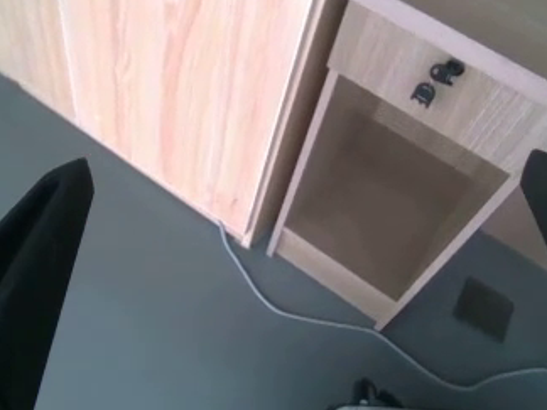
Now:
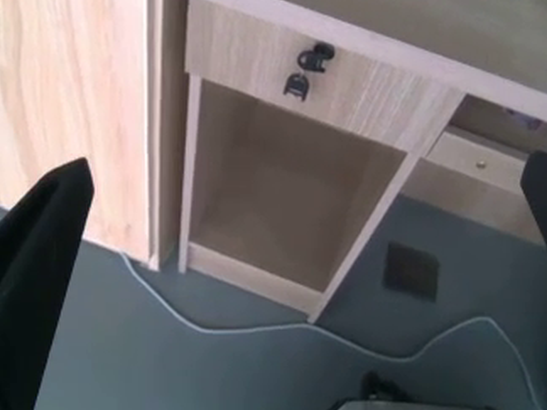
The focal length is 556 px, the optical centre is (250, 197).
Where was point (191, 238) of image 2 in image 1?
[286, 224]
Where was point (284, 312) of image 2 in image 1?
[354, 314]
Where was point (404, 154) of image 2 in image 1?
[506, 175]
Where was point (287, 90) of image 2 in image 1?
[414, 96]
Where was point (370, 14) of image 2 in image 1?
[504, 42]
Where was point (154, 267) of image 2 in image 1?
[246, 244]
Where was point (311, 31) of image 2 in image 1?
[448, 47]
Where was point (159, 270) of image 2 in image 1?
[249, 249]
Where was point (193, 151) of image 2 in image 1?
[312, 140]
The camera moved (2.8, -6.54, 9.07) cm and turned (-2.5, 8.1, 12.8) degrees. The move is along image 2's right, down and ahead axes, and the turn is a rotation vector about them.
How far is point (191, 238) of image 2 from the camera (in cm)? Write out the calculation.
In image 1: (286, 224)
Lens distortion: small
Corrected for the turn = (286, 224) rotated by (2.5, -8.1, -12.8) degrees = (210, 200)
Shift in y = 200 - 238 = -38 px
Pixels from centre = 200 - 197 = 3 px
Depth = (focal length × move down - pixels from centre × move ahead) / shift = (556 × (-6.54) - 3 × 9.07) / (-38) = (-3636.24 - 27.21) / (-38) = -3663.45 / (-38) = 96.4 cm
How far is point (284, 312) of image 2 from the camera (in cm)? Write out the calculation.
In image 1: (354, 314)
Lens distortion: small
Corrected for the turn = (354, 314) rotated by (2.5, -8.1, -12.8) degrees = (294, 271)
Shift in y = 271 - 312 = -41 px
Pixels from centre = 271 - 197 = 74 px
Depth = (focal length × move down - pixels from centre × move ahead) / shift = (556 × (-6.54) - 74 × 9.07) / (-41) = (-3636.24 - 671.18) / (-41) = -4307.42 / (-41) = 105.1 cm
